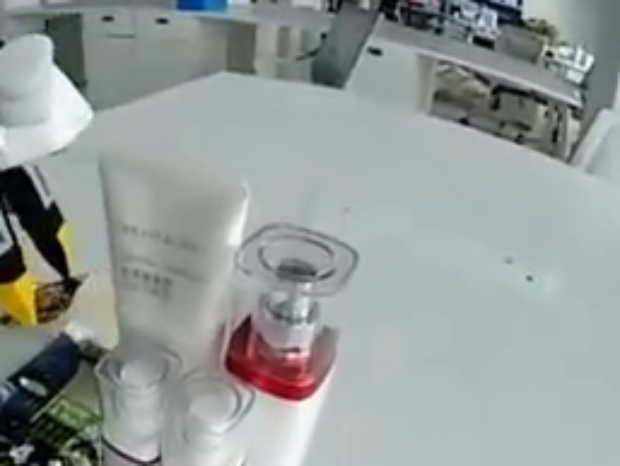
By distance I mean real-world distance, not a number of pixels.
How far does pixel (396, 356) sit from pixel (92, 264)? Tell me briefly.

Just about 275 mm.

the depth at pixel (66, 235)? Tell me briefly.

375 mm, roughly.

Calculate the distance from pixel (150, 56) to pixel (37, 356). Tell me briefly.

Best guess: 2743 mm.

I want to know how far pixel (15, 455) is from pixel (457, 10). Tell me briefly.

5365 mm

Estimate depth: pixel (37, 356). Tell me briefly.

Maybe 312 mm.

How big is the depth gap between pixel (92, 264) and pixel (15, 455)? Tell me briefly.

It's 189 mm farther away.

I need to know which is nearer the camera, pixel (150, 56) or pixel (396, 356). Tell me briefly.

Pretty sure it's pixel (396, 356).

